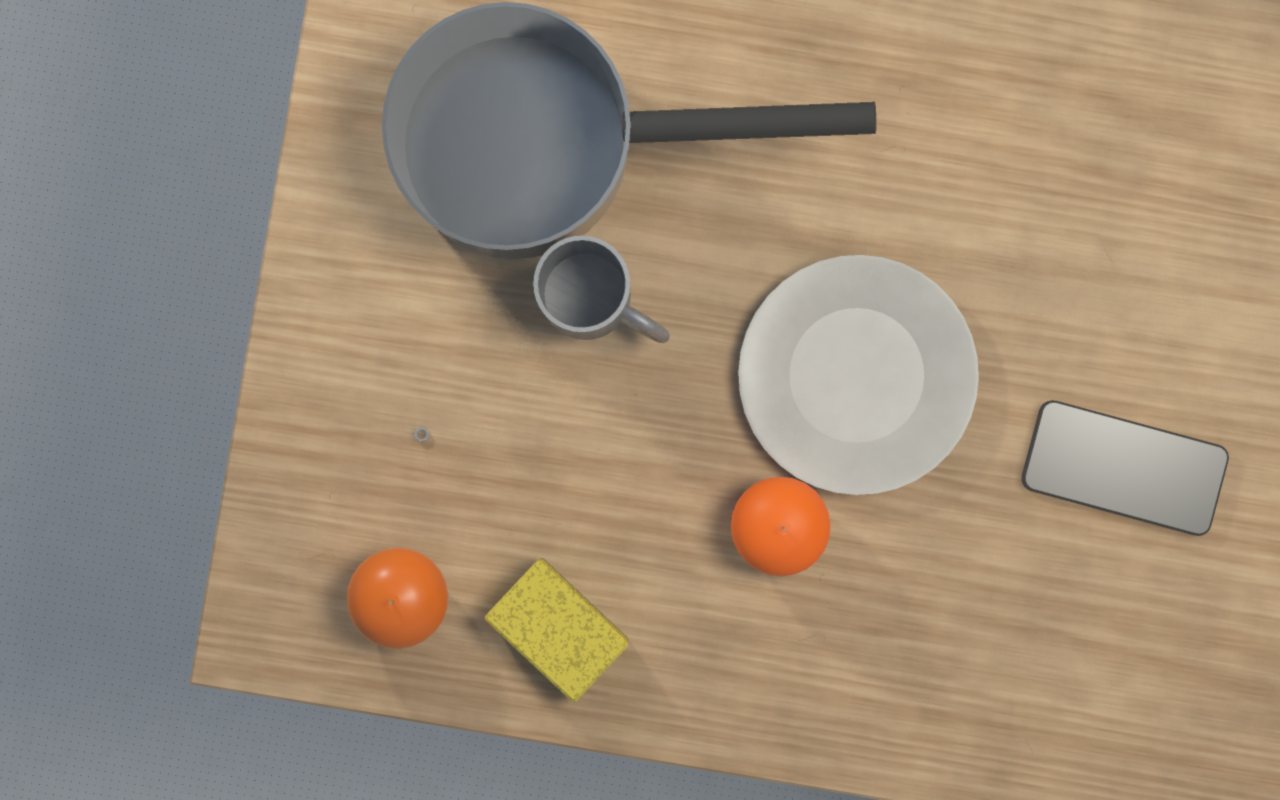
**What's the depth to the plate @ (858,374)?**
150 cm

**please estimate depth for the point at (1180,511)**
149 cm

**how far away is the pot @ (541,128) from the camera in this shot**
150 cm

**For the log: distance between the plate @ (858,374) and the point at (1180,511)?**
25 cm

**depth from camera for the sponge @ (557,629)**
146 cm

